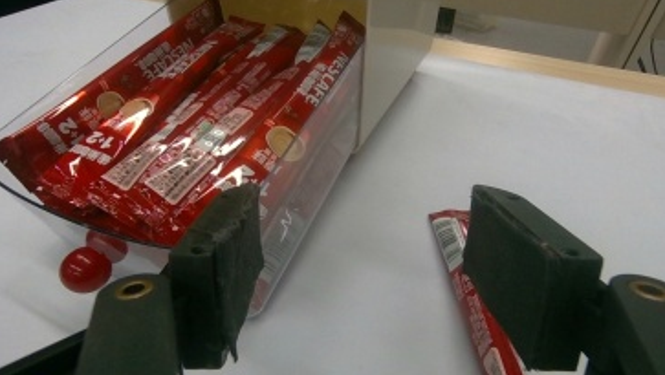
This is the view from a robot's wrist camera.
how far is it the point at (281, 48) to the point at (477, 374)
Use millimetres. Format: JSON Answer: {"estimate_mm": 182}
Give me the depth of the point at (477, 374). Use millimetres. Format: JSON Answer: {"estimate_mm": 156}
Estimate how far from the lens the point at (510, 11) is. Use millimetres. Format: JSON Answer: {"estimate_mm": 1467}
Q: distance between the point at (191, 72) and the point at (510, 11), in millimetres? Format: JSON Answer: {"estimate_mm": 1572}
